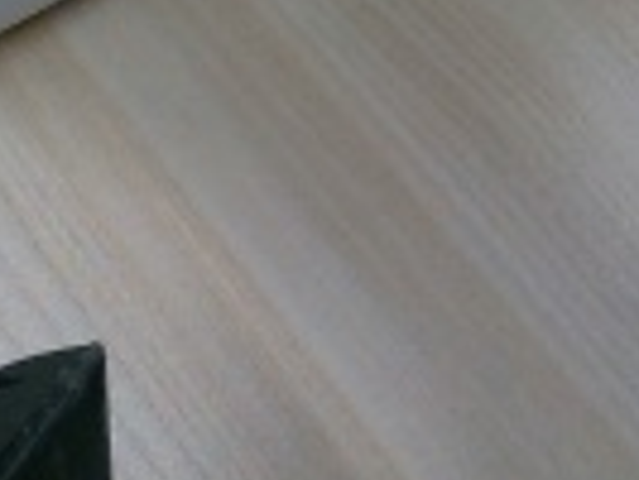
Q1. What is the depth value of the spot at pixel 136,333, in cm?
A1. It's about 16.0cm away.

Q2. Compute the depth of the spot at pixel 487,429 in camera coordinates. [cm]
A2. The depth is 14.8cm.

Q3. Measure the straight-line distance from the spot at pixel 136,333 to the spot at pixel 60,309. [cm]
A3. Looks like 1.3cm.

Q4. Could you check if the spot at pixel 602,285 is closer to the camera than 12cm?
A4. no

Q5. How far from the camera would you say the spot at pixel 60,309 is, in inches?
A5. That's 6.4in.

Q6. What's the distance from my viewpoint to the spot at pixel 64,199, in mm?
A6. It's about 171mm away.

